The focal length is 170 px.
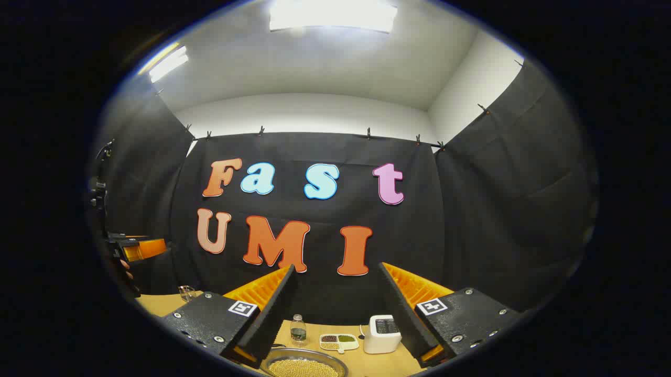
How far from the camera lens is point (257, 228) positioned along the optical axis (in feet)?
2.56

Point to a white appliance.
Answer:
[380,333]

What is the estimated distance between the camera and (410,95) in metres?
1.98

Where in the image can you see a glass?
(186,292)

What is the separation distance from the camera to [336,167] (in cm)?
98.3

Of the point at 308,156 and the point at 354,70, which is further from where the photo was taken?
the point at 354,70

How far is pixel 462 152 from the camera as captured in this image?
739 mm

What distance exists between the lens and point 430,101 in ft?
6.37

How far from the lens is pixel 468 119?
1.25 meters

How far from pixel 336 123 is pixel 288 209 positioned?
5.292 feet

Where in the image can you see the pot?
[304, 367]

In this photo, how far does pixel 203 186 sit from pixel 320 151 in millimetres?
808

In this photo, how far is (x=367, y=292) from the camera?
70.8 cm

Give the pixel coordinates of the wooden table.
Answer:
[367,361]

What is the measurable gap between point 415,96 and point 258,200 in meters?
2.63

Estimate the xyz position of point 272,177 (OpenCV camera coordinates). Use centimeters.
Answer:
(-37.6, -10.4, 93.7)

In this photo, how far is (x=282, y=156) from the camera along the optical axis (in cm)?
101.5

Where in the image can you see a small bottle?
[298,329]

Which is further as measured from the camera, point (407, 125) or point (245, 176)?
point (407, 125)

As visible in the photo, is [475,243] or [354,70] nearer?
[475,243]

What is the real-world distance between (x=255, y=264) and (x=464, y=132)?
1.43m

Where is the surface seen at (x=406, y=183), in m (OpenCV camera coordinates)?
(0.418, -0.063, 0.942)
